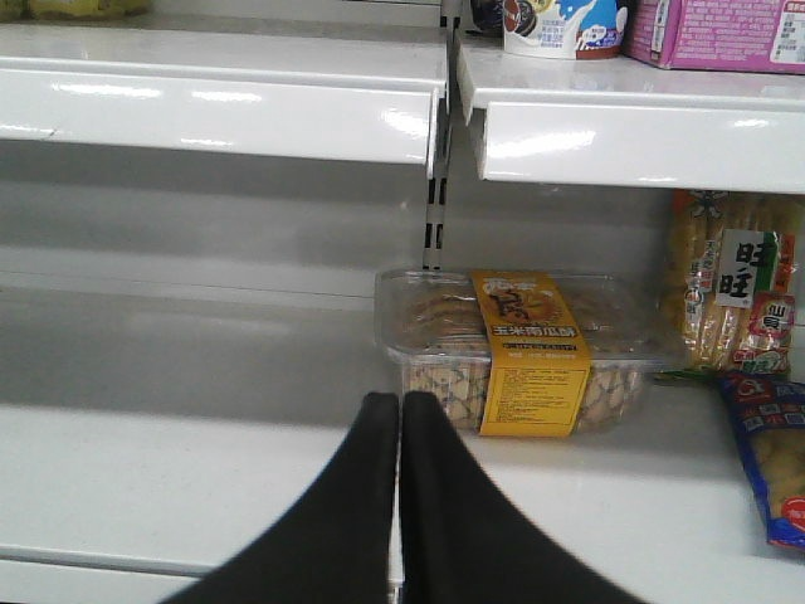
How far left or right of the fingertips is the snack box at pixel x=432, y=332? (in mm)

right by 28

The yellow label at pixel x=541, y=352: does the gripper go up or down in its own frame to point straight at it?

down

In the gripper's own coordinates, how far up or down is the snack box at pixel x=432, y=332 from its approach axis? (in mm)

down by 143

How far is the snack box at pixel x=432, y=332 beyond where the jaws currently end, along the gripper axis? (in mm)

339

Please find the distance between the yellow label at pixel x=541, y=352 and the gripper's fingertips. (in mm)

350

